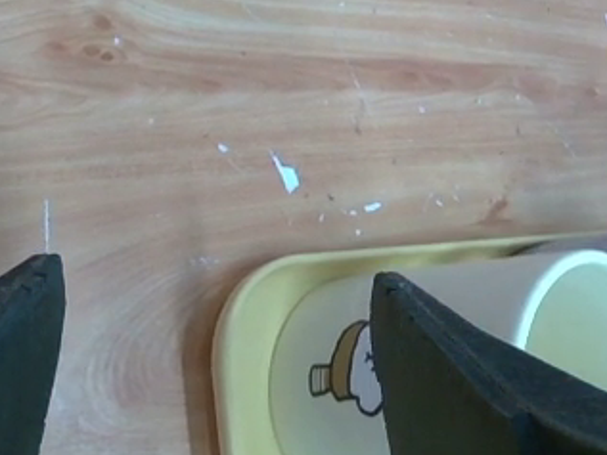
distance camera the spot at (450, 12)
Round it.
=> 14 in
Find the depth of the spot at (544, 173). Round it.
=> 15 in
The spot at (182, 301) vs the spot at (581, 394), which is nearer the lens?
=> the spot at (581, 394)
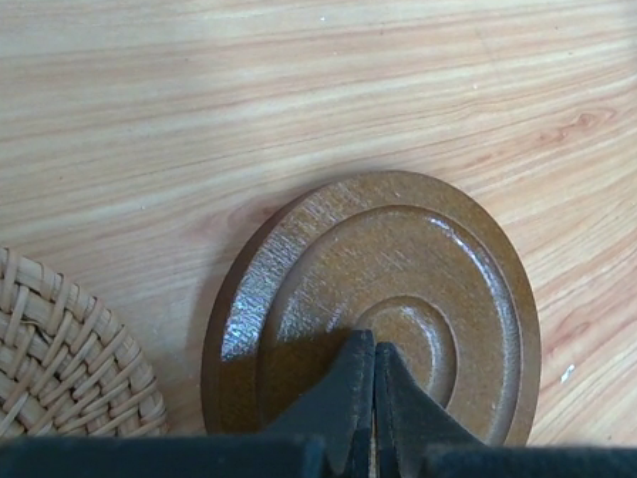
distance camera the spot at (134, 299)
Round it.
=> 5 in
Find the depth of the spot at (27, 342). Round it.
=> 4 in
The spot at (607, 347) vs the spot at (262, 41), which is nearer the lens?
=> the spot at (262, 41)
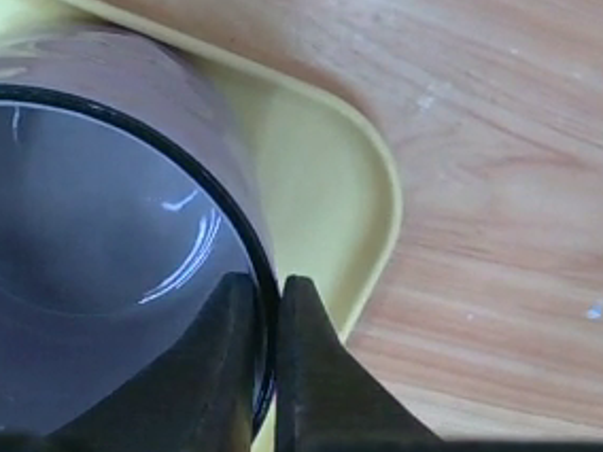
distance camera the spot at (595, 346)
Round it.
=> 10 in
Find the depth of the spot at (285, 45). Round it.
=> 8 in
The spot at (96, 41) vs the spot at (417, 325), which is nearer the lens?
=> the spot at (96, 41)
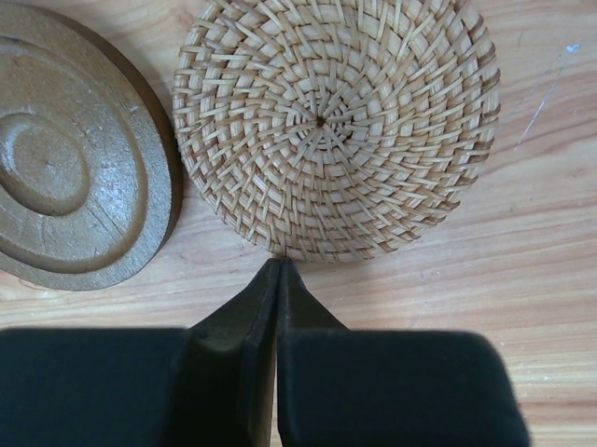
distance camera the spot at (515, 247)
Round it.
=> 5 in
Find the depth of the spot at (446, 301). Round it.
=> 6 in
